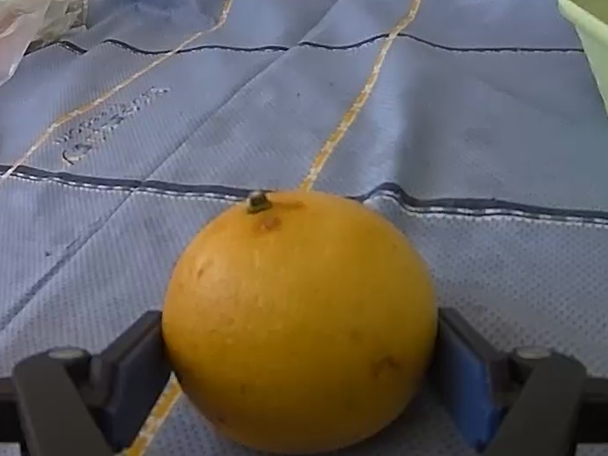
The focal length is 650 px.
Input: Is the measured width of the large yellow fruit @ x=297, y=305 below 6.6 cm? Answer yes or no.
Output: yes
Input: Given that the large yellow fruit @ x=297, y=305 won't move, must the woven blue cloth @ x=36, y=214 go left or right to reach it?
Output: right
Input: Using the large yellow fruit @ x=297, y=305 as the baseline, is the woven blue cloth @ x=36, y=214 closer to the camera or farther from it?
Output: farther
